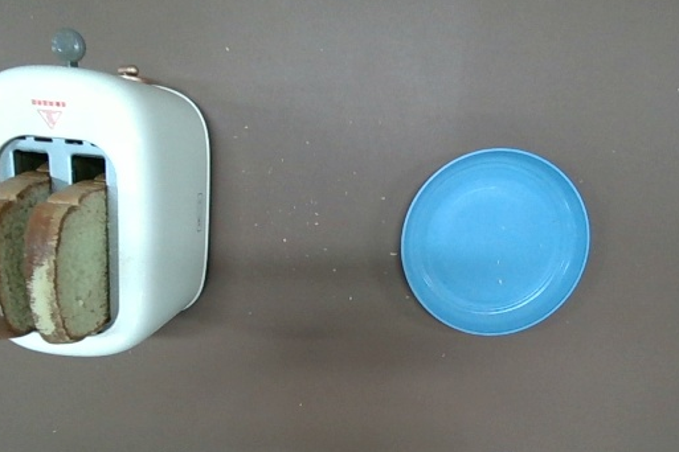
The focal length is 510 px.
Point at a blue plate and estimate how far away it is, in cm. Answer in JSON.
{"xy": [497, 225], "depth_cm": 54.7}
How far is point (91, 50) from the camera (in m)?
0.50
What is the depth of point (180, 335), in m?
0.57
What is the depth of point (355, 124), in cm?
52.5
